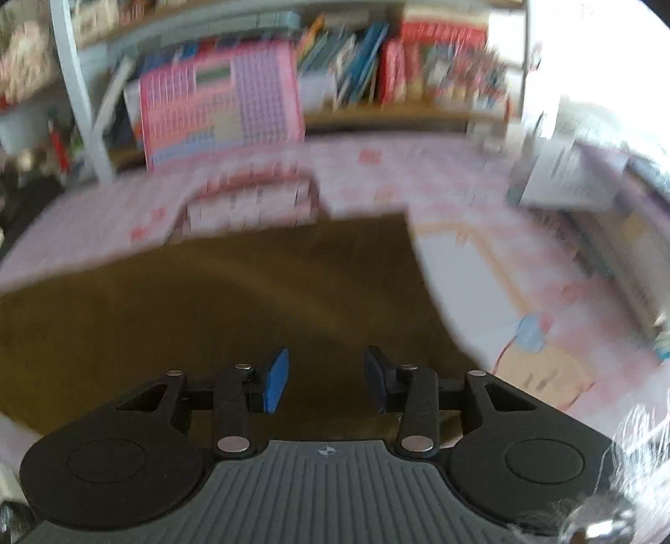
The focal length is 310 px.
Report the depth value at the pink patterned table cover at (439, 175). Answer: It's 16.4 inches away.
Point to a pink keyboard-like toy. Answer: (217, 100)
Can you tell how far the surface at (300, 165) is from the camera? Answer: Its depth is about 18.3 inches.
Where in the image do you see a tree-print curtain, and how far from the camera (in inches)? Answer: This photo doesn't show any tree-print curtain.
